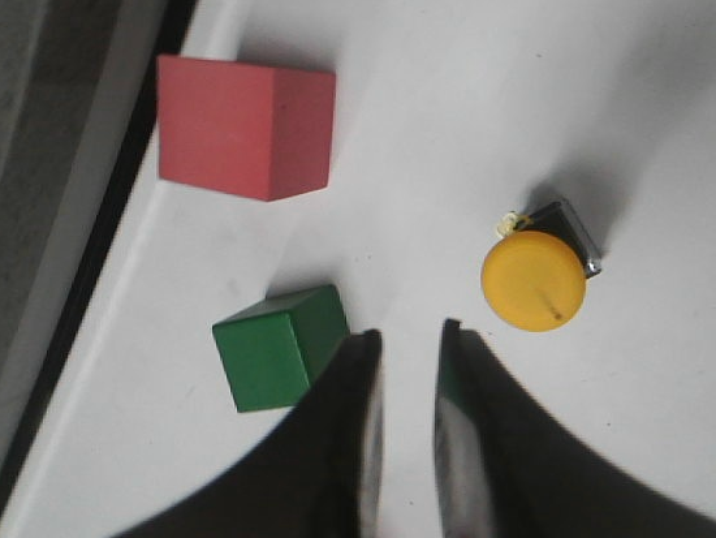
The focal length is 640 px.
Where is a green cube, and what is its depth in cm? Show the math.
Pixel: (277, 344)
Endpoints: (224, 369), (348, 330)
Size in pixels = √((348 − 224)² + (369 − 330)²) = 130 px
Actual size ≈ 6.5 cm
Depth = focal length × actual size ÷ size in pixels = 640 × 6.5 ÷ 130 = 32.0 cm
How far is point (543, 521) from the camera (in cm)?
6.2
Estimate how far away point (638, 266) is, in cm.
28.6
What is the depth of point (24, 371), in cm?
39.4
